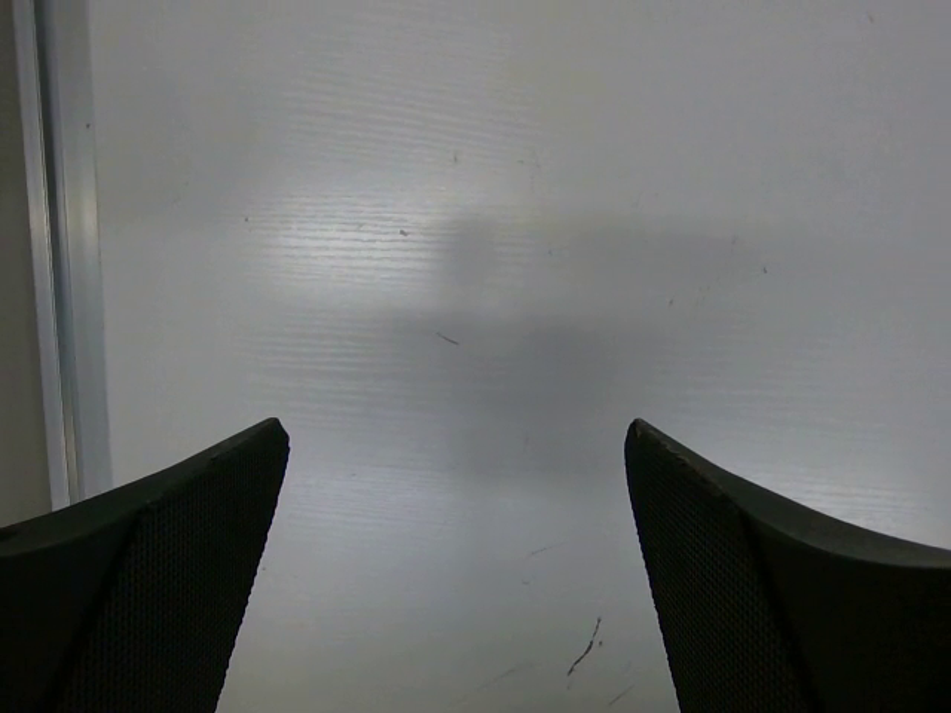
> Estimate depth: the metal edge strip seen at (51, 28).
276 millimeters
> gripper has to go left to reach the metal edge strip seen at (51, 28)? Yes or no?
yes
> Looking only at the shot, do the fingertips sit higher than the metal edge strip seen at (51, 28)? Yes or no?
no
